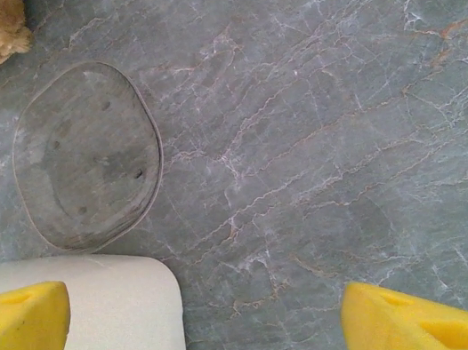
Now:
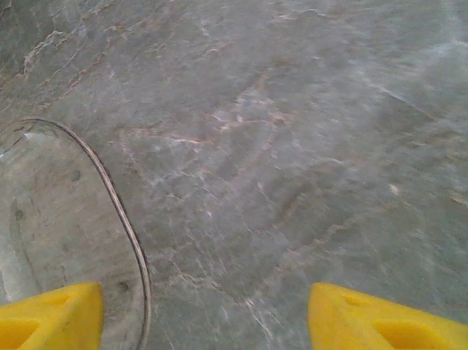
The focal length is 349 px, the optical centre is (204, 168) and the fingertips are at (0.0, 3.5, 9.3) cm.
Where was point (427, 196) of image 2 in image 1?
[311, 73]
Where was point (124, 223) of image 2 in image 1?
[141, 128]
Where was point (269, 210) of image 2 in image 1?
[232, 98]
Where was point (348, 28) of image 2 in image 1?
out of view
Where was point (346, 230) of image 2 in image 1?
[274, 99]
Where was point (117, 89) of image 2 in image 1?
[138, 47]
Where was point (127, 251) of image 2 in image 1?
[142, 148]
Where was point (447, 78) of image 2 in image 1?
[313, 16]
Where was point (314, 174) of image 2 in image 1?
[256, 73]
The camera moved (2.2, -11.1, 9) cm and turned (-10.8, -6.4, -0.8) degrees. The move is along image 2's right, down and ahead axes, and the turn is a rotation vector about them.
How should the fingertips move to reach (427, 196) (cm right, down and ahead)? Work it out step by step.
In image 1: (311, 73)
Lens distortion: small
Without the rotation = (311, 73) rotated by (10.8, 6.4, 0.8) degrees = (368, -7)
Disparity in y = -7 − 196 = -203 px
Pixels from centre = -7 − 168 = -175 px
Depth = (focal length × move down − pixels from centre × move ahead) / disparity = (349 × (-11.1) − (-175) × 9) / (-203) = (-3873.9 − (-1575)) / (-203) = -2298.9 / (-203) = 11.3 cm
Right of the camera = (x − centre x) × depth / focal length = (427 − 204) × 11.3 / 349 = 7.2 cm
Down from the camera = (y − centre y) × depth / focal length = (196 − 168) × 11.3 / 349 = 0.9 cm
Offset = (right, down, depth) − fingertips = (7.2, 0.9, 11.3) − (0.0, 3.5, 9.3) = (7.2, -2.6, 2.0) cm
Between the fingers? no
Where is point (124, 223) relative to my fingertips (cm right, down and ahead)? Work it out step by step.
In image 1: (141, 128)
Lens distortion: small
Without the rotation = (141, 128) rotated by (10.8, 6.4, 0.8) degrees = (180, 59)
Disparity in y = 59 − 223 = -164 px
Pixels from centre = 59 − 168 = -109 px
Depth = (focal length × move down − pixels from centre × move ahead) / disparity = (349 × (-11.1) − (-109) × 9) / (-164) = (-3873.9 − (-981)) / (-164) = -2892.9 / (-164) = 17.6 cm
Right of the camera = (x − centre x) × depth / focal length = (124 − 204) × 17.6 / 349 = -4.0 cm
Down from the camera = (y − centre y) × depth / focal length = (223 − 168) × 17.6 / 349 = 2.8 cm
Offset = (right, down, depth) − fingertips = (-4.0, 2.8, 17.6) − (0.0, 3.5, 9.3) = (-4.0, -0.7, 8.3) cm
Between the fingers? no
